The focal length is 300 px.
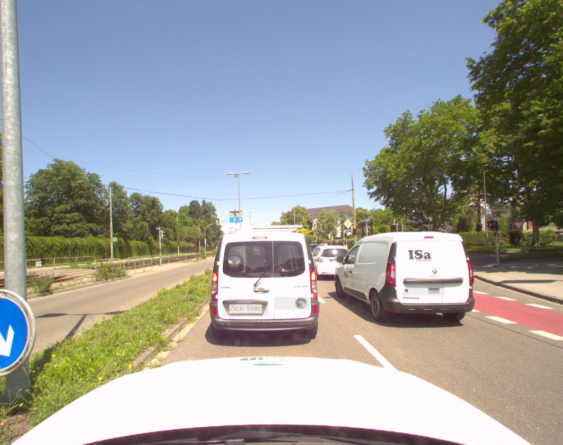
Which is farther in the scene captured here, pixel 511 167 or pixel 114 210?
pixel 114 210

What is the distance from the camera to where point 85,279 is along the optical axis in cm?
1546

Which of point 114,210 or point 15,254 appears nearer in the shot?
point 15,254

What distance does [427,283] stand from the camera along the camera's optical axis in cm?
556

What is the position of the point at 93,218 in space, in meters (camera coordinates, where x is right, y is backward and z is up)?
(-28.40, -42.43, 0.56)

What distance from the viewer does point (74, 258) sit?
32293mm

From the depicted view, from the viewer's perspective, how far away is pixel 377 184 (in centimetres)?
4166

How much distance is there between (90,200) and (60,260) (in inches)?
468

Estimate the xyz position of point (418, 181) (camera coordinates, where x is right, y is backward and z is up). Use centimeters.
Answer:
(1612, -3718, 470)

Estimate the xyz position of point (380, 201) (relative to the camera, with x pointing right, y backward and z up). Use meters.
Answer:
(15.12, -47.76, 3.03)

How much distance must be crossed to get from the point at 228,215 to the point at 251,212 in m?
34.7

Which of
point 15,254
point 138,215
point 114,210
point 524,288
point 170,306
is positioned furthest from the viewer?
point 138,215

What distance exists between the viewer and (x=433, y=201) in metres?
36.8

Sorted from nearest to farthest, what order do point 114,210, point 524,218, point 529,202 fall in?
point 529,202, point 524,218, point 114,210

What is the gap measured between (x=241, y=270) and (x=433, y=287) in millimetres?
3501

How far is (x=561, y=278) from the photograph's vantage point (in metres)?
11.4

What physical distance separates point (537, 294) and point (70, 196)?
50.7 meters

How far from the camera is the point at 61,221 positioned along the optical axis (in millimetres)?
44156

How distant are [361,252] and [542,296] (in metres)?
5.61

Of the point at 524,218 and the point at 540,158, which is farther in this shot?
the point at 524,218

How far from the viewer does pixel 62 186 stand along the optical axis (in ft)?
127

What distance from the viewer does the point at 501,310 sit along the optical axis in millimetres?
6839

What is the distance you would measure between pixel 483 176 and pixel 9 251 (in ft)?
187
